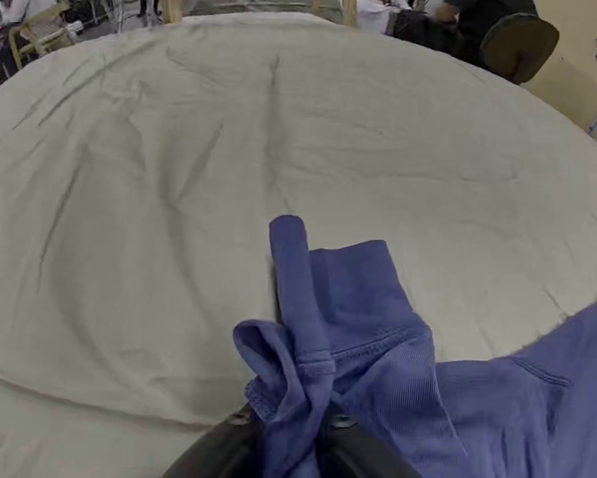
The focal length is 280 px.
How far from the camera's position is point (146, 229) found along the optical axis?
0.432 feet

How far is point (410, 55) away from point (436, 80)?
130mm

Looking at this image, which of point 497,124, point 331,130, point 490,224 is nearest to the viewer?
point 490,224

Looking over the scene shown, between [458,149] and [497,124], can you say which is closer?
[458,149]

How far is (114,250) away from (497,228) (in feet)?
0.77

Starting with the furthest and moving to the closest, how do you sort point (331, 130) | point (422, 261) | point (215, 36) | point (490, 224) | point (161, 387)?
point (215, 36) → point (331, 130) → point (490, 224) → point (422, 261) → point (161, 387)

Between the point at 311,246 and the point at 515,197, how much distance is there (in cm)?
19.6

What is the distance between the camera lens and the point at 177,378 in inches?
3.63

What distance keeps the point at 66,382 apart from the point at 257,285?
0.316ft

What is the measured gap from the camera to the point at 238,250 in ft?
0.43

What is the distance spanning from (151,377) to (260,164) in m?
0.13

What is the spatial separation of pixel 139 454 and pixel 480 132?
38.2 cm

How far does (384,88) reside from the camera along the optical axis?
28.2cm

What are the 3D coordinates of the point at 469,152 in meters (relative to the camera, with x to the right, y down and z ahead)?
(0.157, -0.085, 0.226)

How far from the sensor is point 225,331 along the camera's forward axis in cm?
10.6

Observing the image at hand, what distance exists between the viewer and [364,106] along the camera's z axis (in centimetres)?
24.1

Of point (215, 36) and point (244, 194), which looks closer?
point (244, 194)

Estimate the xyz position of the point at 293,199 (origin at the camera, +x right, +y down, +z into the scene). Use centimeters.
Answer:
(-0.3, -2.2, 15.4)

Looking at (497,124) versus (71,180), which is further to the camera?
(497,124)

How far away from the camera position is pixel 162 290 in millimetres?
113

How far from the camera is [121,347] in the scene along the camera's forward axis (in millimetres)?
95

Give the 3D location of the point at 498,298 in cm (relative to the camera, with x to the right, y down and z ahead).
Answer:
(11.7, 3.1, 13.6)

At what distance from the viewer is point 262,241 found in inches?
5.29
